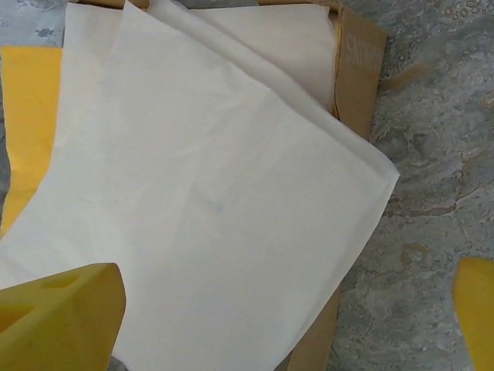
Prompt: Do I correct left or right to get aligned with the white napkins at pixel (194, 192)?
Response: left

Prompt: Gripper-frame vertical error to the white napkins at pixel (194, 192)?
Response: 2.0 inches down

